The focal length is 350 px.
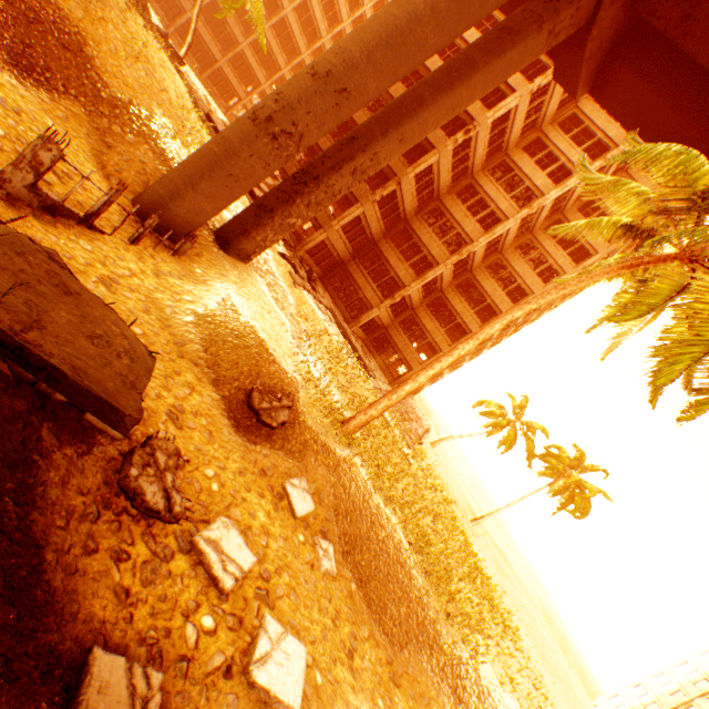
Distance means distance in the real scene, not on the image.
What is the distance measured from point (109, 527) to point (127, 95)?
541 inches

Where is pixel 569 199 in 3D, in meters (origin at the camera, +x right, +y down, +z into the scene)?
(17.45, -12.51, 28.70)

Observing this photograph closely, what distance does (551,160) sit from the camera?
28.4m

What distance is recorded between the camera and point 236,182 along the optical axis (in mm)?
10688

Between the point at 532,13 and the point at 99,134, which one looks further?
the point at 532,13

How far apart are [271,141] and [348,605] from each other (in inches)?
481

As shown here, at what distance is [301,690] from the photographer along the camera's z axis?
4750 mm

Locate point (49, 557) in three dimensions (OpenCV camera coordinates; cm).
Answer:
(-293, 195, 340)

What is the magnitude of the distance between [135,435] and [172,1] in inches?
2153

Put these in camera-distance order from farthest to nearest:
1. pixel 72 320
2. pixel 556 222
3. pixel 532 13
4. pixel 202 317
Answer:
pixel 556 222
pixel 532 13
pixel 202 317
pixel 72 320

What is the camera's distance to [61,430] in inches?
162

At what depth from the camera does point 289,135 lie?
33.7ft

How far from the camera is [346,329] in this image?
24.6 meters

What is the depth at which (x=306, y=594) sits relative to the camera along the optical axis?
21.8 feet

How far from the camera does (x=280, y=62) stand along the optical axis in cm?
4247

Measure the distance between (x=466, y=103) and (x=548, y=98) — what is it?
675 inches

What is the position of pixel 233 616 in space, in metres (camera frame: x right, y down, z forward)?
(-1.68, 3.63, 4.91)

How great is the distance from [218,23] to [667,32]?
4987 cm

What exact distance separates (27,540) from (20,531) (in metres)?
0.12

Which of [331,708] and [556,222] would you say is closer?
[331,708]

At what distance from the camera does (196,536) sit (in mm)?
5160

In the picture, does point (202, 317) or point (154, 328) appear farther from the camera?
point (202, 317)

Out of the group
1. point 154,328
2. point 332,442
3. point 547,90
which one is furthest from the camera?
point 547,90
